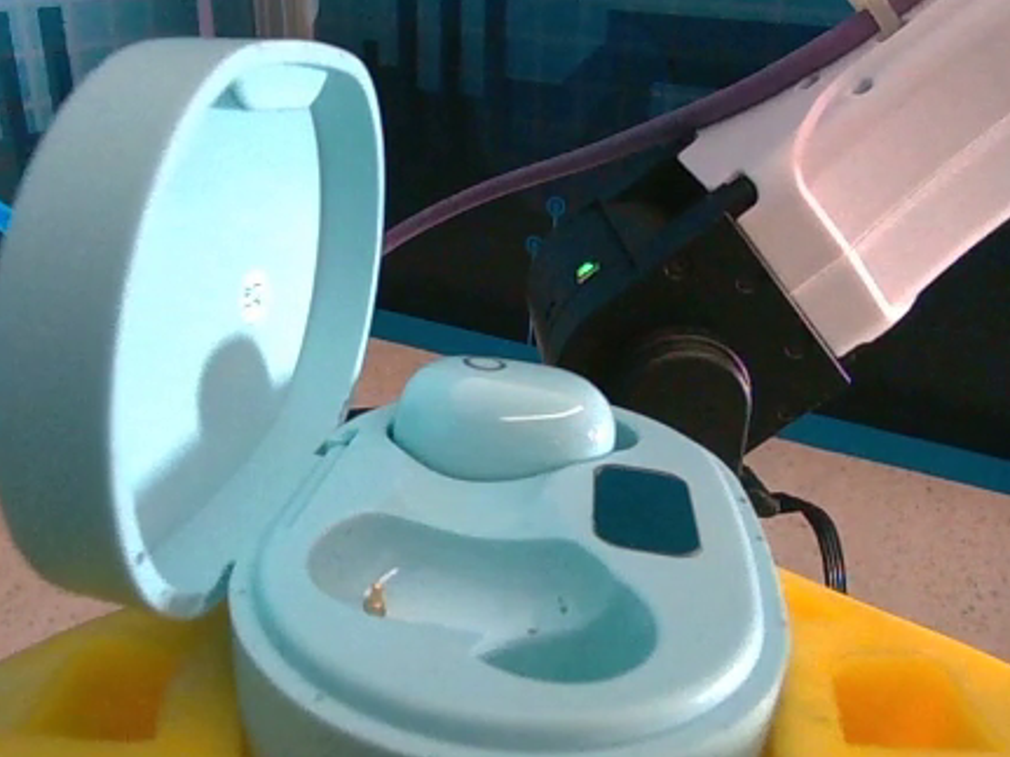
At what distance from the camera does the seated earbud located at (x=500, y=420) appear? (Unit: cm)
about 8.1 centimeters
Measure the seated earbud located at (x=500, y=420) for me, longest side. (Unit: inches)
about 0.8 inches
